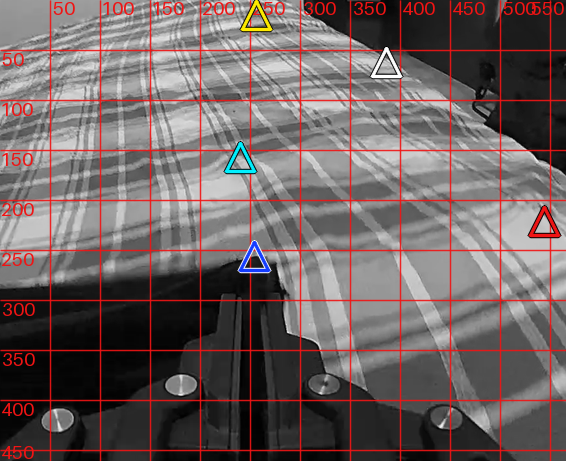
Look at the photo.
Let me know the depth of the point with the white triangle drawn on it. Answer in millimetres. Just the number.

614

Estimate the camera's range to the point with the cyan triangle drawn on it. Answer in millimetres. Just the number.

365

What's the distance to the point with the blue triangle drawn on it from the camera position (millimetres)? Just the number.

222

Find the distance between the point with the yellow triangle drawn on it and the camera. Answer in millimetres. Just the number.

882

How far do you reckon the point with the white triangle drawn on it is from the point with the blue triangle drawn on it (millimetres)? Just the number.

526

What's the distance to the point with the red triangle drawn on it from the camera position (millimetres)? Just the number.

202

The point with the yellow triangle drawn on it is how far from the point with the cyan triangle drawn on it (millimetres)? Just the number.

691

